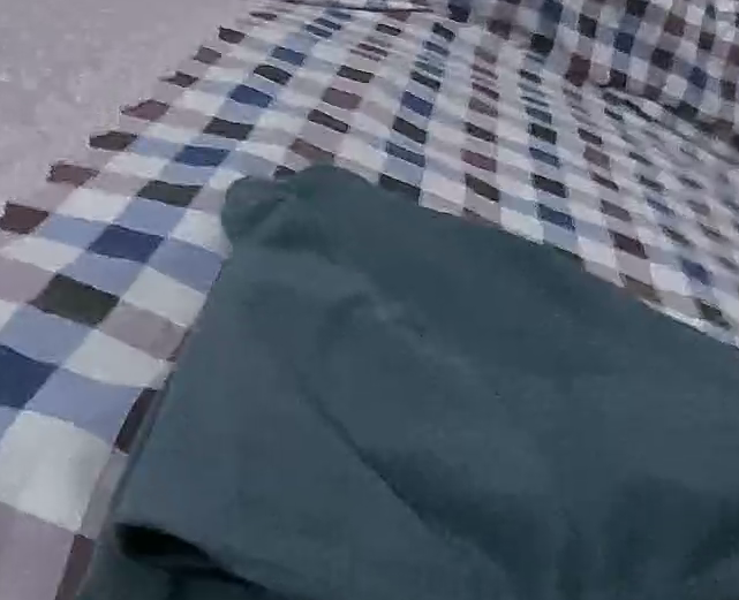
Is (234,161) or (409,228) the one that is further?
(234,161)

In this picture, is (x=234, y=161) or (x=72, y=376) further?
(x=234, y=161)

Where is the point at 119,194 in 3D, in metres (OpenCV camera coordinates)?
(-0.101, -0.047, 0.276)

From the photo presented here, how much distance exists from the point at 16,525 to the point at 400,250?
16.7 centimetres

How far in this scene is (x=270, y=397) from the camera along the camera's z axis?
6.62 inches

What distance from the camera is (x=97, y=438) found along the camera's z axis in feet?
0.500

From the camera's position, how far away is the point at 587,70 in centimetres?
74.1

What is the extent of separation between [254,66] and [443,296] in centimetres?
28.0

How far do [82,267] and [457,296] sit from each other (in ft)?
0.419

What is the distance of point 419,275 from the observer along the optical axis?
0.810ft

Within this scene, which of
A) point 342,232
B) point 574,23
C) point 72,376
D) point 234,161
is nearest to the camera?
point 72,376

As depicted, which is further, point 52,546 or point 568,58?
point 568,58

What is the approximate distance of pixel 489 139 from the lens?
0.488m

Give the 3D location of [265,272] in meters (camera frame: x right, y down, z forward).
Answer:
(-0.031, -0.009, 0.214)

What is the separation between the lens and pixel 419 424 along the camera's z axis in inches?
6.96

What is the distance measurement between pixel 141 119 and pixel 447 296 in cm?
20.2

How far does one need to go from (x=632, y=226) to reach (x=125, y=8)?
40.5cm

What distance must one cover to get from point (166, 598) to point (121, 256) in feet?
0.454

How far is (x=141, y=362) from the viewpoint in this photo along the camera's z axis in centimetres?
18.9

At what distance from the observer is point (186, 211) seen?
27.6 centimetres

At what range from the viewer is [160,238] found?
25.4 cm

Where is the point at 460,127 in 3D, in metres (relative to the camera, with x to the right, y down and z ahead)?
(0.061, -0.124, 0.488)

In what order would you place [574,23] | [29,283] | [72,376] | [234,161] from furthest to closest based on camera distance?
[574,23], [234,161], [29,283], [72,376]
